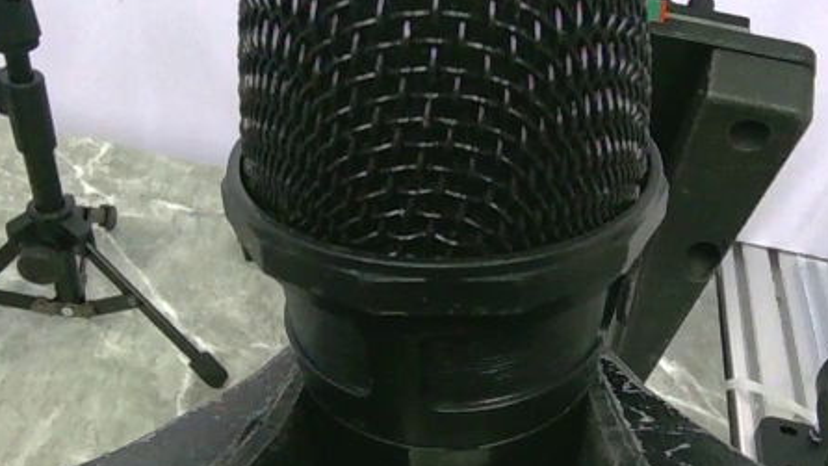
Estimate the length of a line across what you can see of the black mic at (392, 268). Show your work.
True span ≈ 3.8 cm
Edge pixels: (263, 267), (625, 272)
Span in the image = √((625 - 263)² + (272 - 267)²) = 362 px
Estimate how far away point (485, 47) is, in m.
0.072
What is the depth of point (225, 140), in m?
0.659
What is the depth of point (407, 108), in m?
0.073
